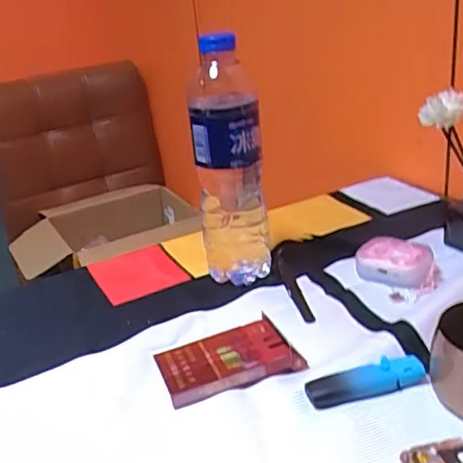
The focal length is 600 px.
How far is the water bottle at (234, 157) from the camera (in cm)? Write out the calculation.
Opposite edges: (217, 32), (237, 286)
True size ≈ 23.7 cm
Size in pixels = √((237 - 217)² + (286 - 32)²) = 255 px
Distance from the camera = focal length · true size / size in pixels = 600 · 23.7 / 255 = 55.8 cm
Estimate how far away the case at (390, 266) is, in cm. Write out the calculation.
Opposite edges: (355, 252), (432, 270)
True size ≈ 7.4 cm
Size in pixels = √((432 - 355)² + (270 - 252)²) = 79 px
Distance from the camera = focal length · true size / size in pixels = 600 · 7.4 / 79 = 56.2 cm
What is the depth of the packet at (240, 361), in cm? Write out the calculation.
Opposite edges: (166, 386), (288, 341)
True size ≈ 10.0 cm
Size in pixels = √((288 - 166)² + (386 - 341)²) = 130 px
Distance from the camera = focal length · true size / size in pixels = 600 · 10.0 / 130 = 46.2 cm
